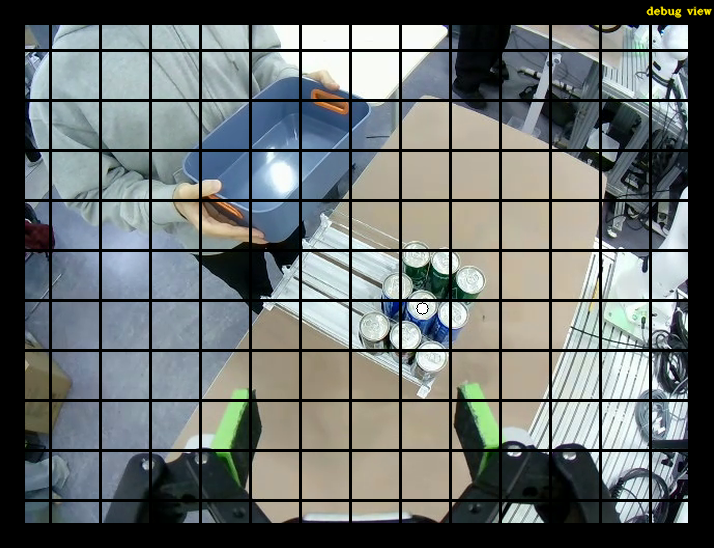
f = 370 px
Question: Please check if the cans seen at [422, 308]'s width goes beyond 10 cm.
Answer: No.

